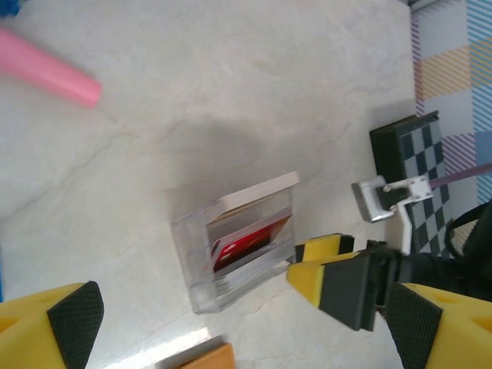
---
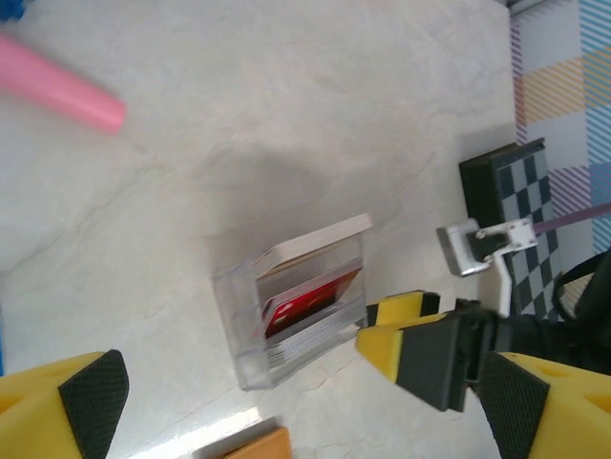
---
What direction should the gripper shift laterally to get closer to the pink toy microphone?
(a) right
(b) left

b

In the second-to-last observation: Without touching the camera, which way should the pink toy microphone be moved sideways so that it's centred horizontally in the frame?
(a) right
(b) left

a

